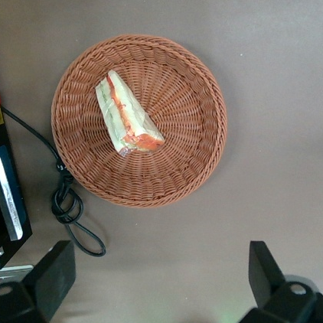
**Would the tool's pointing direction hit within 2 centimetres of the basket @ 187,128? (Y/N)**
N.

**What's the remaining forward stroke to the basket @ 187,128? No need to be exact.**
~38 centimetres.

